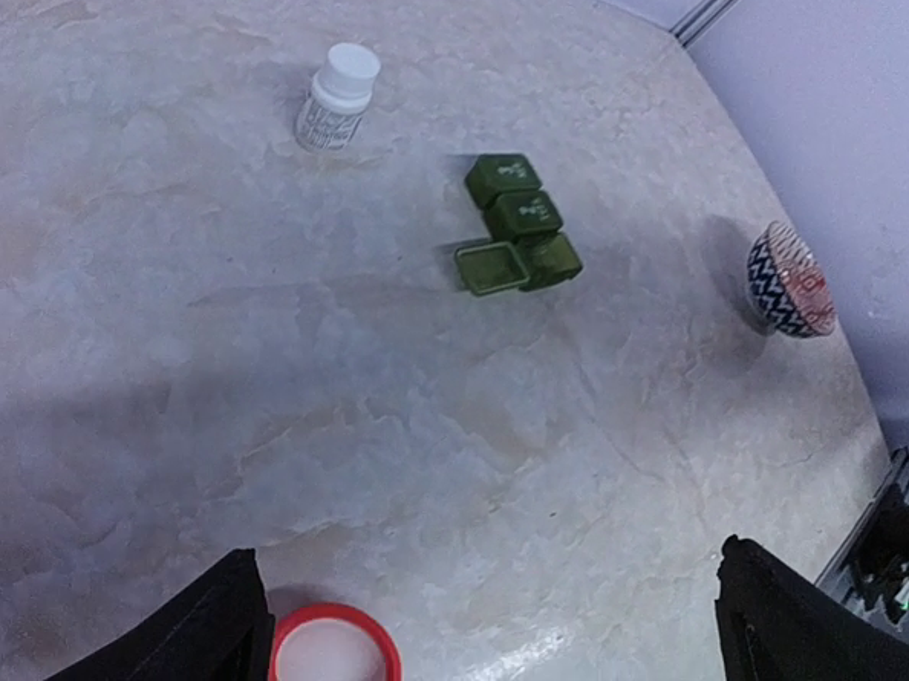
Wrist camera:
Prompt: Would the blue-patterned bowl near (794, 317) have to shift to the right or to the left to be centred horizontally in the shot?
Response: left

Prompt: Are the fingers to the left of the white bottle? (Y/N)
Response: N

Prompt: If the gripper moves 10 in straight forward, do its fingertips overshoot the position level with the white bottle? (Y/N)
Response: Y

